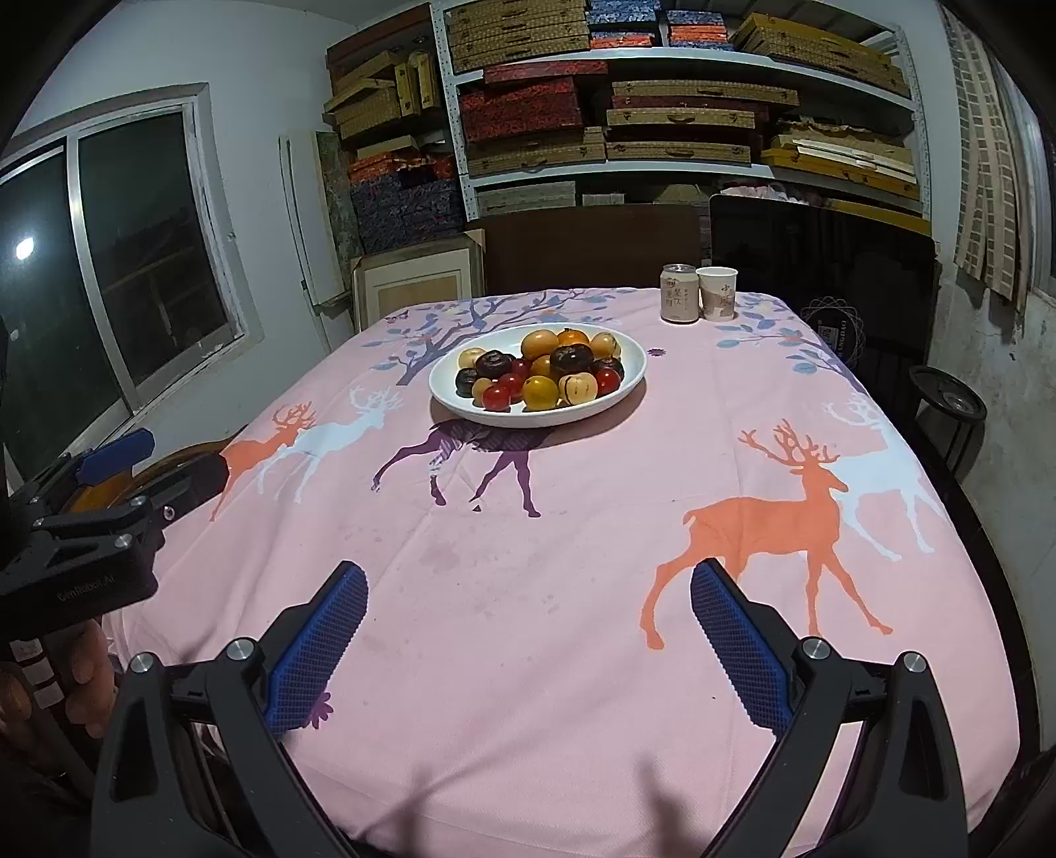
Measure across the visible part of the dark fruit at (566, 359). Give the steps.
Real size: about 4.7 cm
Edge pixels: (550, 362), (593, 355)
Size in pixels = sqrt((593 - 550)^2 + (362 - 355)^2) = 44 px
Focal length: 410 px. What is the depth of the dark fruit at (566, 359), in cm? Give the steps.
Distance = focal length * real size / size in pixels = 410 * 4.7 / 44 = 43.8 cm
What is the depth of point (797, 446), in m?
0.332
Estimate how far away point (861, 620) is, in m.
0.183
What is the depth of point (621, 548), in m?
0.281
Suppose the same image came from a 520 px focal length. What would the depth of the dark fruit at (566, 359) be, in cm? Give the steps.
Distance = focal length * real size / size in pixels = 520 * 4.7 / 44 = 55.5 cm
